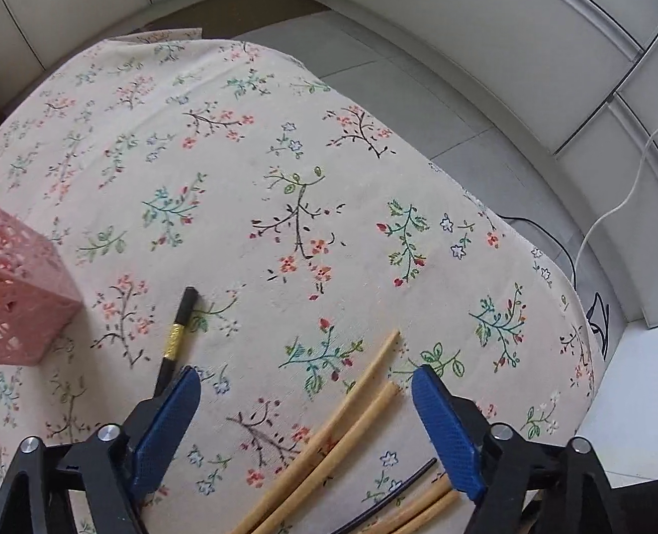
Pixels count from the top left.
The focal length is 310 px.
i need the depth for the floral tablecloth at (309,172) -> 7.5 inches
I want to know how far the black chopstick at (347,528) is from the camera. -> 4.9 inches
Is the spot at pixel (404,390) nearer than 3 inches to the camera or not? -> no
